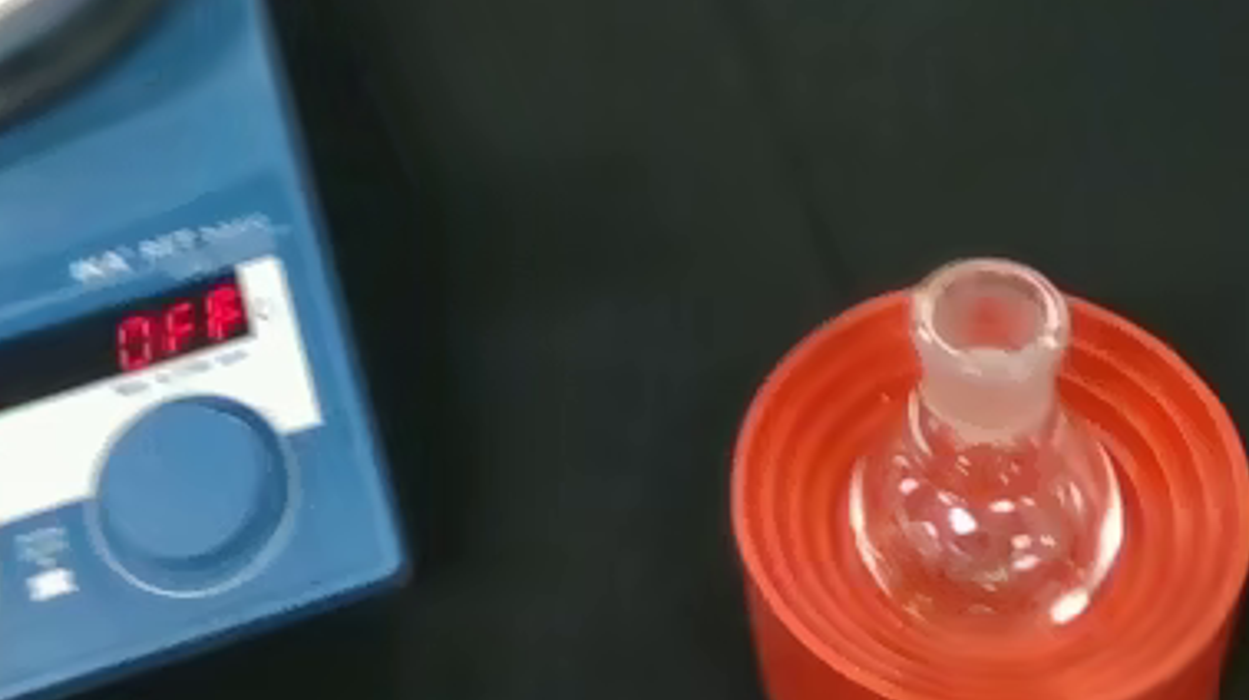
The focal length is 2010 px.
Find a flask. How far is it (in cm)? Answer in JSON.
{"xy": [986, 487], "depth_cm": 36.1}
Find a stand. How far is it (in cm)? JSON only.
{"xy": [992, 635], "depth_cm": 37.1}
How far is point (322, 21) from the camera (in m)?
0.553
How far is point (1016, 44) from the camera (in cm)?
51.5
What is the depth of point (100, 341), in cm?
42.7
